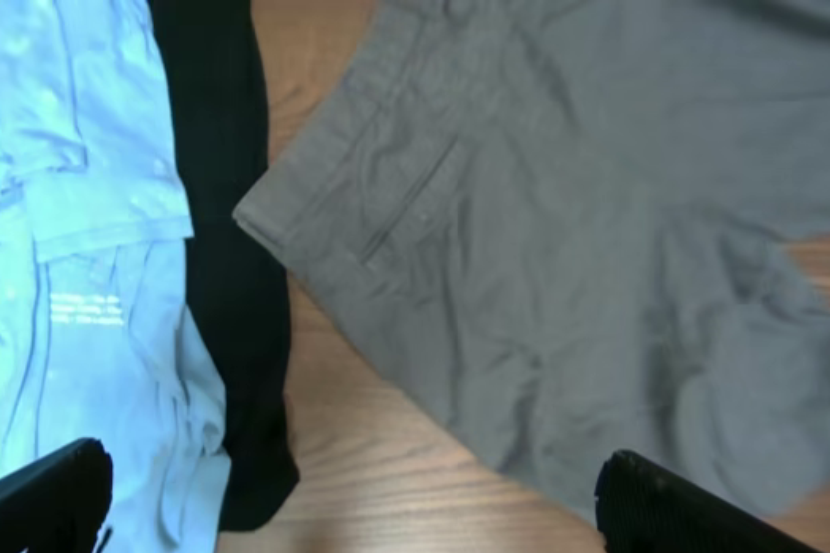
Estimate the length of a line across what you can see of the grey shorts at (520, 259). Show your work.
Physical size ≈ 41.5 cm
Edge pixels: (279, 259), (788, 259)
Size in pixels = 788 − 279 = 509 px
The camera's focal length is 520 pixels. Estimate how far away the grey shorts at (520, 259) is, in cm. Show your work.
Distance from the camera = focal length × physical size / size in pixels = 520 × 41.5 / 509 = 42.4 cm
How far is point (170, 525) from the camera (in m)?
0.40
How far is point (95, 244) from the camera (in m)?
0.39
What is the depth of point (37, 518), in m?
0.07
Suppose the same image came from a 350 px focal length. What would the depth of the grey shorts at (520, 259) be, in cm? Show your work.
Distance from the camera = focal length × physical size / size in pixels = 350 × 41.5 / 509 = 28.5 cm
